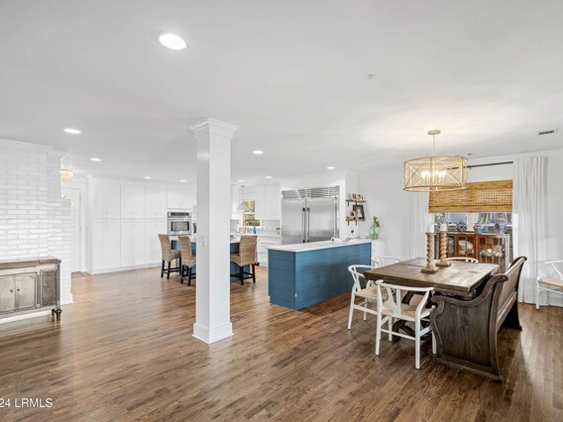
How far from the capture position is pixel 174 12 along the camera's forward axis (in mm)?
1568

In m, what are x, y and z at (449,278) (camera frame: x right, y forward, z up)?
(1.71, 3.04, -0.69)

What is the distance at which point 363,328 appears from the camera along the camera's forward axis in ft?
12.2

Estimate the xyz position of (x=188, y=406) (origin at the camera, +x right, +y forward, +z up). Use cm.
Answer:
(-66, 223, -141)

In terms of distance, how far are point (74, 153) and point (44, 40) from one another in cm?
360

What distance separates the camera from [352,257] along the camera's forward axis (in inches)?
221

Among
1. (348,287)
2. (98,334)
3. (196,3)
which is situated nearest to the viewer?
(196,3)

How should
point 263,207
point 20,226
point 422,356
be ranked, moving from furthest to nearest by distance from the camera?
1. point 263,207
2. point 20,226
3. point 422,356

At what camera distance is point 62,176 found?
5300 millimetres

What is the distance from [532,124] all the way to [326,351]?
3324 millimetres

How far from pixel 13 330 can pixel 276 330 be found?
3.22 m

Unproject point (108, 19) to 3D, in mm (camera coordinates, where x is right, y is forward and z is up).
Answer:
(-900, 1630, 1001)

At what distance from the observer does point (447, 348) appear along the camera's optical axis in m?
2.82

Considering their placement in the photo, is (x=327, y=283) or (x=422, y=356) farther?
(x=327, y=283)

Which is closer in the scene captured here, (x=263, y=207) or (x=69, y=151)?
(x=69, y=151)

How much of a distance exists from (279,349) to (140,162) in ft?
14.2

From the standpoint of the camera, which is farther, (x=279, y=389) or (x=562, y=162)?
(x=562, y=162)

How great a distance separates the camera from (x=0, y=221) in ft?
13.7

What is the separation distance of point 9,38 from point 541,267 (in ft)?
21.3

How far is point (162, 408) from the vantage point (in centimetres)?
221

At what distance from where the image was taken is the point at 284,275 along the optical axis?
4.64m

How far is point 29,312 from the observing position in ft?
13.3

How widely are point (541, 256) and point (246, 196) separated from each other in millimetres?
7116
